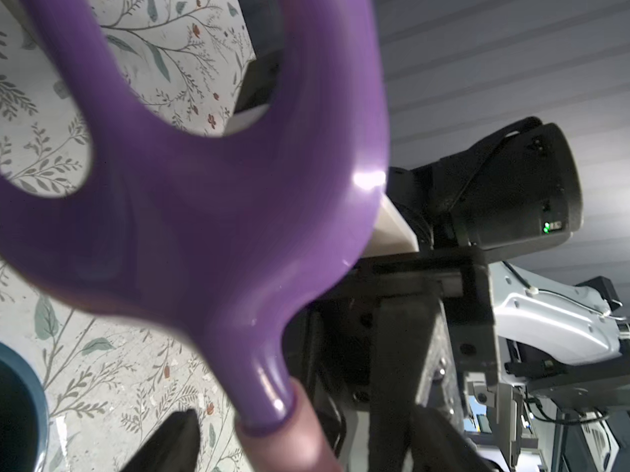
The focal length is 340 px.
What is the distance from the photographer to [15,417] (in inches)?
6.02

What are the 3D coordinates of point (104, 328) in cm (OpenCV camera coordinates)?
(-16.1, 6.6, 24.8)

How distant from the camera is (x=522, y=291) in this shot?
0.976ft

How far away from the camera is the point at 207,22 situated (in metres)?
0.435

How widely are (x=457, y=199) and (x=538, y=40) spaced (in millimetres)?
492

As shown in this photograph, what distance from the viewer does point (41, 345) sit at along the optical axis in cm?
20.6

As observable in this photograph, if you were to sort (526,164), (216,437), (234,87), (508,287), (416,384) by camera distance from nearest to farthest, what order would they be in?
(416,384)
(526,164)
(508,287)
(216,437)
(234,87)

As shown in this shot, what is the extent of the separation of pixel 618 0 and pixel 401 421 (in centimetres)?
66.6

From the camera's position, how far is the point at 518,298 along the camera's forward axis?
0.958 ft

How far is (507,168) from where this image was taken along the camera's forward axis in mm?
193

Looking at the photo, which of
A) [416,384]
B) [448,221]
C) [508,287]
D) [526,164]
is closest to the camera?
[416,384]

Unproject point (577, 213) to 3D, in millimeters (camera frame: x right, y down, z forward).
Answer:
(135, -11, 181)

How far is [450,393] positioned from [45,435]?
0.179 metres

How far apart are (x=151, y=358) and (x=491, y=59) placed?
0.622 meters

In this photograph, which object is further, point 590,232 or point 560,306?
point 590,232

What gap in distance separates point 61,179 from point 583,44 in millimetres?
692

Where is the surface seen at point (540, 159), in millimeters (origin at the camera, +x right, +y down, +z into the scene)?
(119, -38, 185)

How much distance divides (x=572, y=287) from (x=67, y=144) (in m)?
0.465

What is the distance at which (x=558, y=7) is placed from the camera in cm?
50.9

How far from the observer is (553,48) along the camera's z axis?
534 millimetres

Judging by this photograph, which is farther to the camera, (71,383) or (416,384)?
(71,383)

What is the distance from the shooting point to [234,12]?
20.09 inches

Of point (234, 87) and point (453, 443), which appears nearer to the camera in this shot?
point (453, 443)
